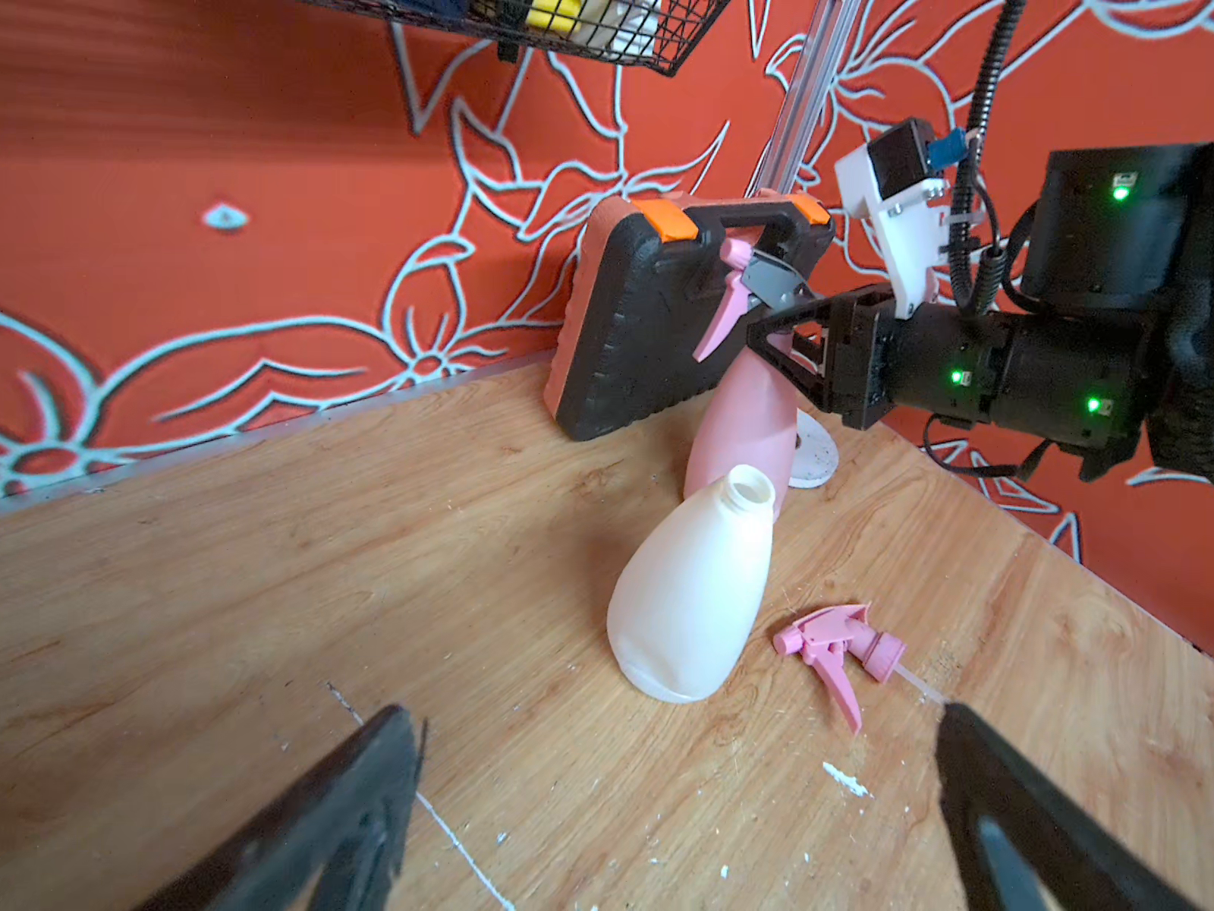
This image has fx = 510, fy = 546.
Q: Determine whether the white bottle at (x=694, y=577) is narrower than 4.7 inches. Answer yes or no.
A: Yes
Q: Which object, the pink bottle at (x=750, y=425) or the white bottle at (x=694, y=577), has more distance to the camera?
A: Farther: the pink bottle
